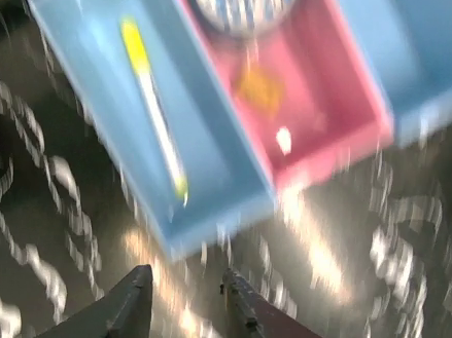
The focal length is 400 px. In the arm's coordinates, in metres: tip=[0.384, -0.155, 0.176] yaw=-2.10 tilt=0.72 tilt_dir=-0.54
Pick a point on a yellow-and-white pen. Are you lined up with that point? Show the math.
Yellow-and-white pen: pixel (153, 106)
Going straight down, the gripper lands at: (188, 234)
Gap right in the picture ~ -0.026 m
Gap up in the picture ~ 0.082 m
Picture right, in the arm's axes = (cos(yaw), sin(yaw)) = (cos(-2.10), sin(-2.10)) = (-0.505, -0.863)
Picture up, in the arm's axes = (-sin(yaw), cos(yaw)) = (0.863, -0.505)
Move = gap right * picture right + gap up * picture up = -0.026 * (-0.505, -0.863) + 0.082 * (0.863, -0.505) = (0.084, -0.019) m
New position = tip + move = (0.384, -0.155) + (0.084, -0.019) = (0.468, -0.174) m
Length of the move = sqrt(0.084**2 + (-0.019)**2) = 0.086 m
Lined up (within 0.02 m)? 0.086 >= 0.02, so no
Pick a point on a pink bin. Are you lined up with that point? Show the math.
Pink bin: pixel (325, 106)
Going straight down, the gripper lands at: (188, 234)
Gap right in the picture ~ 0.099 m
Gap up in the picture ~ 0.084 m
Picture right, in the arm's axes = (cos(yaw), sin(yaw)) = (cos(-2.10), sin(-2.10)) = (-0.505, -0.863)
Picture up, in the arm's axes = (-sin(yaw), cos(yaw)) = (0.863, -0.505)
Move = gap right * picture right + gap up * picture up = 0.099 * (-0.505, -0.863) + 0.084 * (0.863, -0.505) = (0.022, -0.128) m
New position = tip + move = (0.384, -0.155) + (0.022, -0.128) = (0.406, -0.283) m
Length of the move = sqrt(0.022**2 + (-0.128)**2) = 0.130 m
Lined up (within 0.02 m)? 0.130 >= 0.02, so no
